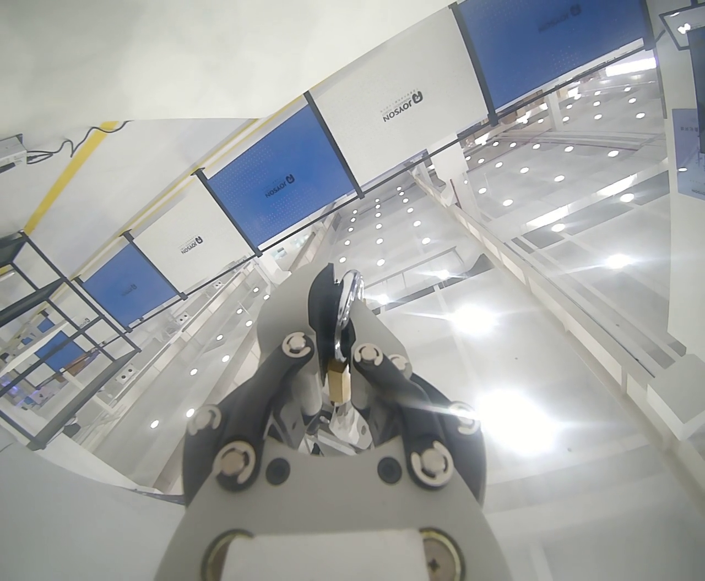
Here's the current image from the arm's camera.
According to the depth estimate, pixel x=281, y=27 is 0.7 feet from the camera.
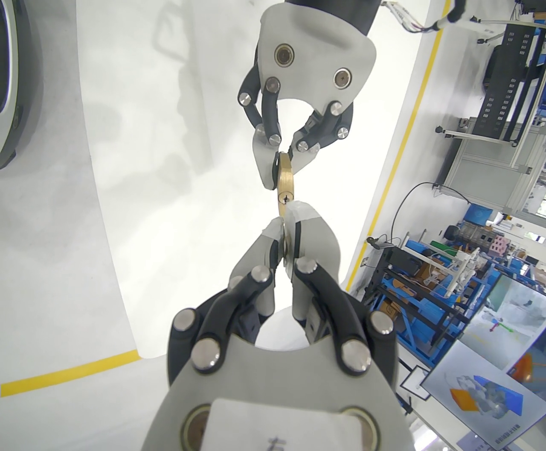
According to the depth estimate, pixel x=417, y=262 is 6.6 feet from the camera.
